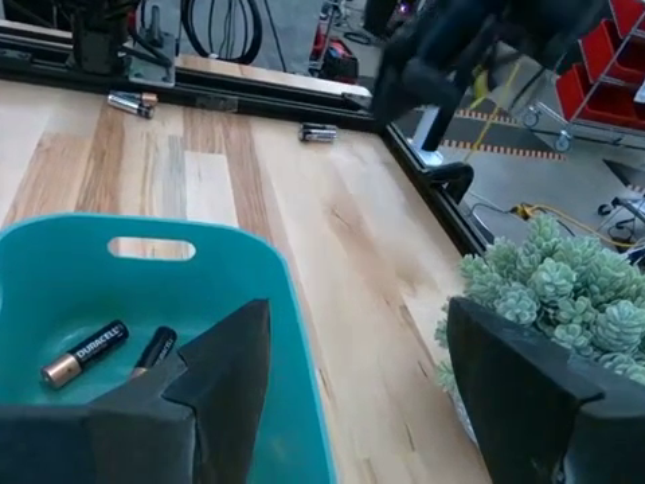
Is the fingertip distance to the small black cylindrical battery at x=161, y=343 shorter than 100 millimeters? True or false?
false
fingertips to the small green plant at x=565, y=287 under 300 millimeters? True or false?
true
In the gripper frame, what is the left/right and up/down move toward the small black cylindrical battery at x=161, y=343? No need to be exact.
left by 103 millimeters, then down by 92 millimeters
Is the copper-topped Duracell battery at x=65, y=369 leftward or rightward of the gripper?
left
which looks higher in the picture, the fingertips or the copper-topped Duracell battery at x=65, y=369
the fingertips
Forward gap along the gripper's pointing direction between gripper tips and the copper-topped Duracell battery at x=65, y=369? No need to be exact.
98 millimeters
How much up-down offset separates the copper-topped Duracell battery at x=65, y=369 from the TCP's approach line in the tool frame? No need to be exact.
down by 89 millimeters
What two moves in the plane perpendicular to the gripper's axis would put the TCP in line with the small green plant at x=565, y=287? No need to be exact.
right by 113 millimeters, then down by 40 millimeters
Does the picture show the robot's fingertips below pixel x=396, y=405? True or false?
false
